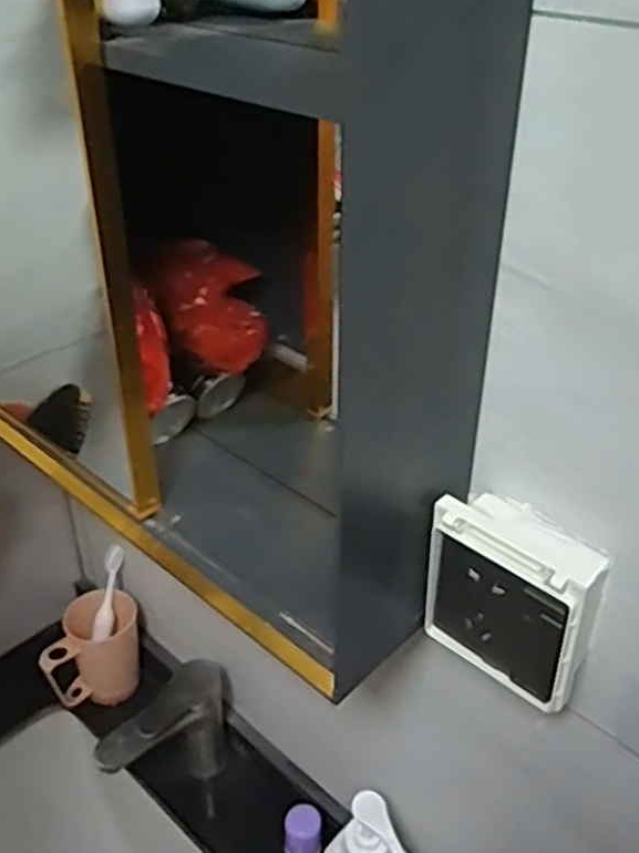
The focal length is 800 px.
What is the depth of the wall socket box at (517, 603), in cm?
47.4
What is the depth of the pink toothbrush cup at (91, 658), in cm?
93.5
